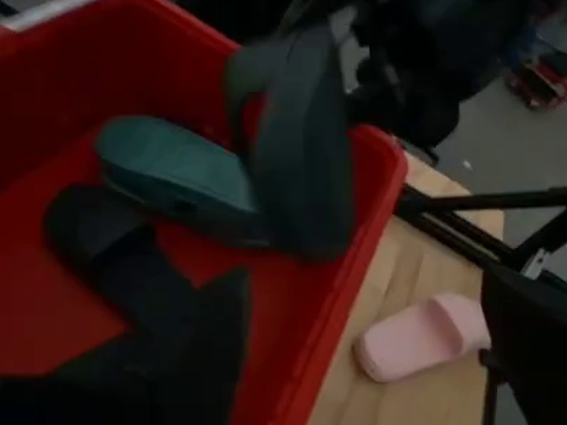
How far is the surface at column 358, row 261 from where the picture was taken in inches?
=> 17.5 in
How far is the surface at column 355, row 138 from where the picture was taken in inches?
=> 22.8 in
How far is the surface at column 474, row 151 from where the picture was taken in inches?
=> 113.5 in
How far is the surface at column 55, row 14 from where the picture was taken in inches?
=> 20.4 in
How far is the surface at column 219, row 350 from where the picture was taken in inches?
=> 3.3 in
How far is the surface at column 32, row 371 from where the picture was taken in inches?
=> 19.0 in
